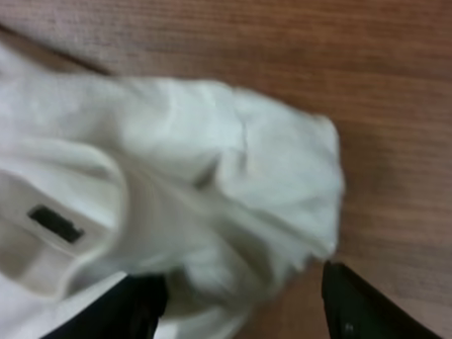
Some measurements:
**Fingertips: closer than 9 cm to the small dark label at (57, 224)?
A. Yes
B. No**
A. Yes

